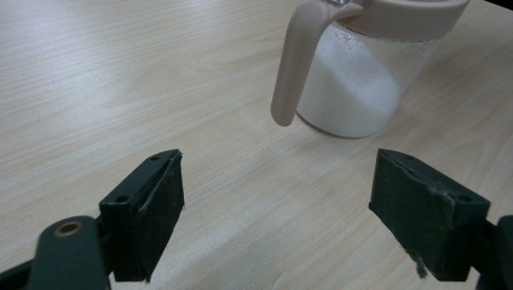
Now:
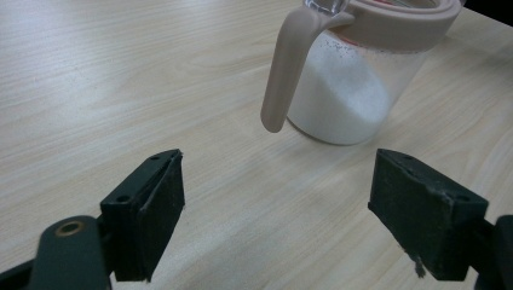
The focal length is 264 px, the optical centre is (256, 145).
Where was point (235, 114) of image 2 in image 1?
[245, 109]
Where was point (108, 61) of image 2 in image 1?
[119, 61]
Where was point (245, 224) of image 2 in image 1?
[257, 216]
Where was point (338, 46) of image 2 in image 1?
[346, 38]
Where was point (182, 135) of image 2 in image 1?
[193, 132]
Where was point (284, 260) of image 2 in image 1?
[298, 251]
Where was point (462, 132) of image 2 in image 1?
[476, 123]
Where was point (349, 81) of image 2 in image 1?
[358, 73]
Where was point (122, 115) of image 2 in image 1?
[135, 113]
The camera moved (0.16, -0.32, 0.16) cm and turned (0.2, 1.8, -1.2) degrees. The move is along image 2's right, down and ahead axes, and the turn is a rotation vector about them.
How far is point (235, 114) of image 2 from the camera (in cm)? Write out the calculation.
In image 1: (245, 109)
Lens distortion: small
With the camera's turn undone = (245, 109) rotated by (-0.2, -1.8, 1.2) degrees = (237, 110)
Shift in y = 110 - 114 = -4 px, too small to triangulate
Depth ≈ 19.8 cm
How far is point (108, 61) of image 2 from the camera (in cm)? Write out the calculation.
In image 1: (119, 61)
Lens distortion: small
With the camera's turn undone = (119, 61) rotated by (-0.2, -1.8, 1.2) degrees = (110, 58)
Shift in y = 58 - 61 = -3 px, too small to triangulate
Depth ≈ 21.4 cm
